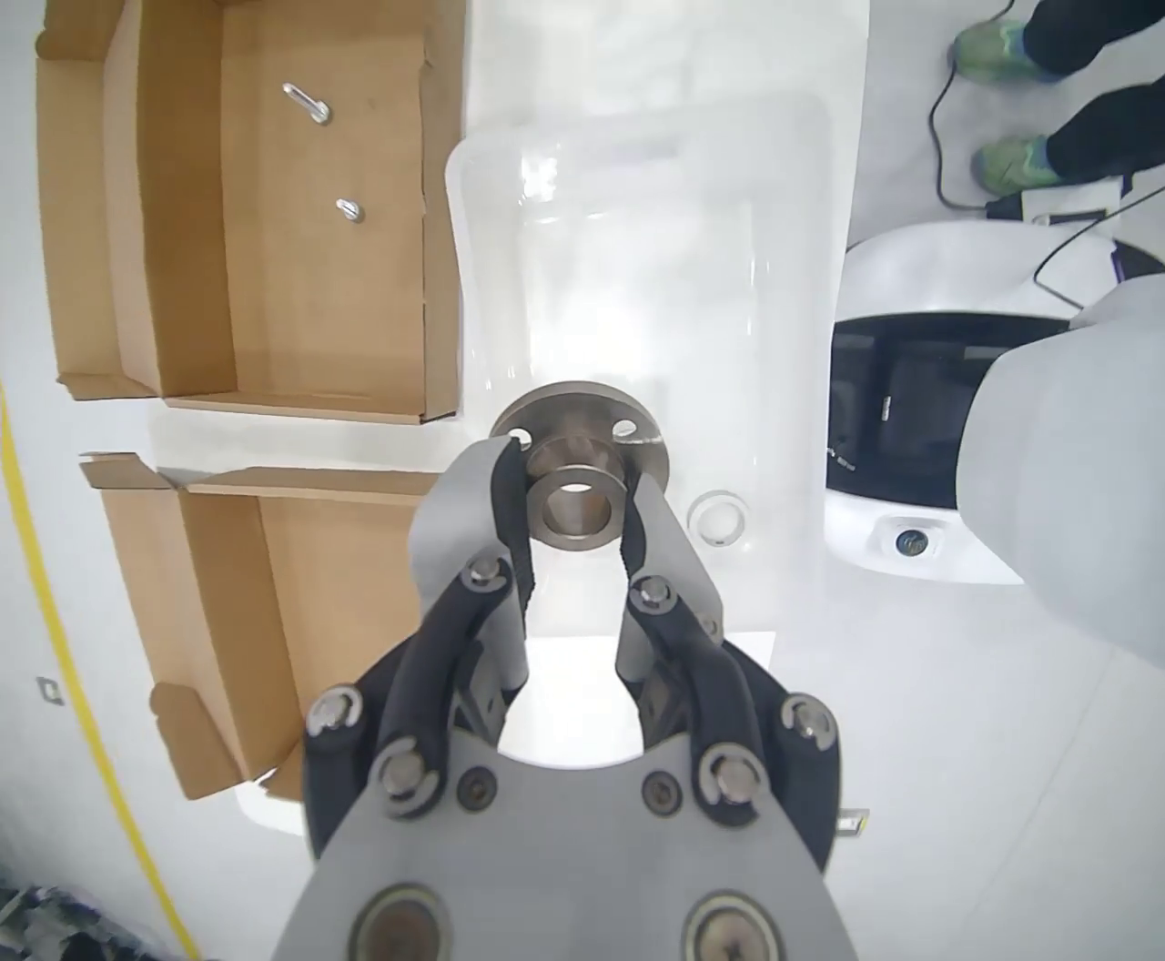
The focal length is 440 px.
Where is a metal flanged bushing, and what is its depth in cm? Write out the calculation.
Pixel: (580, 435)
Edges: (526, 484), (659, 432)
Span in the image = √((659 - 526)² + (484 - 432)²) = 143 px
Real span ≈ 4.5 cm
Depth = focal length · real span / span in the image = 440 · 4.5 / 143 = 13.8 cm
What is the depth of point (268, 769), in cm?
42.5
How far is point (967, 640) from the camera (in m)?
1.131
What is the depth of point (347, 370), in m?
0.356
